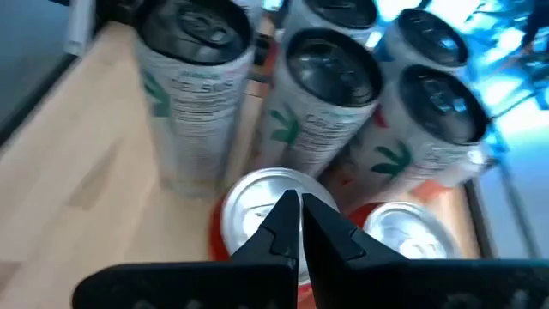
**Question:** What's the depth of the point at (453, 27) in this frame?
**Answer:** Somewhere near 19.0 cm.

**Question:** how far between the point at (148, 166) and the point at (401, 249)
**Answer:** Somewhere around 36.0 cm.

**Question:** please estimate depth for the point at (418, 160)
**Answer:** Its depth is about 14.6 cm.

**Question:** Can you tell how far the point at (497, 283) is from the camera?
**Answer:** Roughly 3.6 cm from the viewpoint.

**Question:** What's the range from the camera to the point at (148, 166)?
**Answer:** Roughly 39.5 cm.

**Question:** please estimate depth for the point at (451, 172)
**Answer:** I'd estimate 41.7 cm.

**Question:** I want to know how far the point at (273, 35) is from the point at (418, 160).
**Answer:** That's roughly 53.1 cm.

